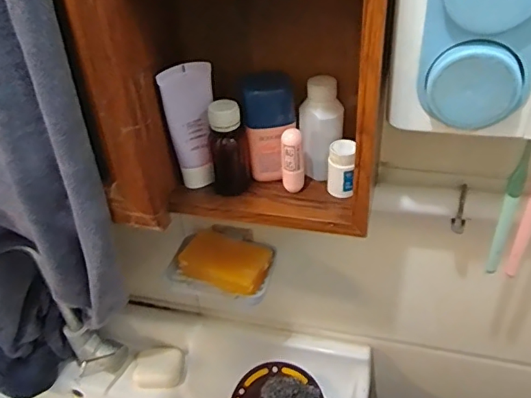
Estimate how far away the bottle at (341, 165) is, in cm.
48.7
